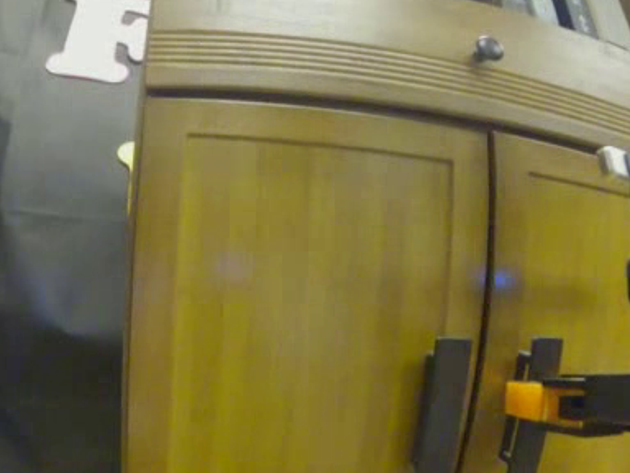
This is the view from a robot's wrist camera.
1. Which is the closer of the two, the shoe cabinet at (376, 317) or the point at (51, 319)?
shoe cabinet at (376, 317)
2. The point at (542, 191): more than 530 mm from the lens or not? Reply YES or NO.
NO
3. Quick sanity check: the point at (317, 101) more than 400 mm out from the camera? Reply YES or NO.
NO
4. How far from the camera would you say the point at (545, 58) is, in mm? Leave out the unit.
353
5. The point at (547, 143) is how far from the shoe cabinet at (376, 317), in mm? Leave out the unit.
189
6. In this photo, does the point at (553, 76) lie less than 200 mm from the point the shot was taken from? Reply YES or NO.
NO
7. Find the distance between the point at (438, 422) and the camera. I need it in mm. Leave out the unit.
311
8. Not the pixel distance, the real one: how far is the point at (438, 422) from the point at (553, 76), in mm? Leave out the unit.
290
